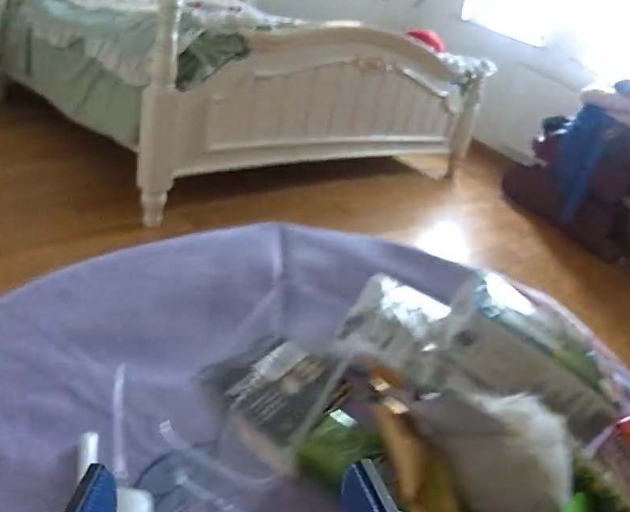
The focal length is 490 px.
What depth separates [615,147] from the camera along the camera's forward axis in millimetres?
2176

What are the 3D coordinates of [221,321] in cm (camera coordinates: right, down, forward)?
(-5.4, 3.8, 28.0)

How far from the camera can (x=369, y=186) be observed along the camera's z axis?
2.167m

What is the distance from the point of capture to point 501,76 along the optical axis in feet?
10.646

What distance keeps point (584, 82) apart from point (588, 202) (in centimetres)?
106.4

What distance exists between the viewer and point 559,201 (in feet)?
7.930

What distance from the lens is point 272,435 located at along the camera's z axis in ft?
0.729

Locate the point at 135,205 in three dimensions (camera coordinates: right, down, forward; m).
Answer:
(-0.583, -0.181, 1.561)

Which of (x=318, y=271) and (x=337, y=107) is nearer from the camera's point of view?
(x=318, y=271)

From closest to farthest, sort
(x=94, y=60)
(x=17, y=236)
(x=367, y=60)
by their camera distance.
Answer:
(x=17, y=236) < (x=94, y=60) < (x=367, y=60)

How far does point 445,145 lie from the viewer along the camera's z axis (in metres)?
2.550

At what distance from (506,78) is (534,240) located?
1592mm

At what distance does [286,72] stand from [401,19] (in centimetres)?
252.8

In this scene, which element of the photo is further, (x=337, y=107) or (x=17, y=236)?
(x=337, y=107)

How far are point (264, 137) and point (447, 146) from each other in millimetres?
1288

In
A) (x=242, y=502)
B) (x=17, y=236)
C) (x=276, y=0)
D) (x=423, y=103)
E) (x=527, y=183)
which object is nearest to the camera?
(x=242, y=502)

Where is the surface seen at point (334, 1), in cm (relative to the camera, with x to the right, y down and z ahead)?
(24.4, -206.6, 362.4)

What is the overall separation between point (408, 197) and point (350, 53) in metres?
0.711

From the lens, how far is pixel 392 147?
222.1 centimetres

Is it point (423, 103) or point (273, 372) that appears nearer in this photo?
point (273, 372)

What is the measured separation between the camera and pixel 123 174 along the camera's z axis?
1.753 m

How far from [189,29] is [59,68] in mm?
864

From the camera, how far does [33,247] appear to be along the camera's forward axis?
4.094 ft
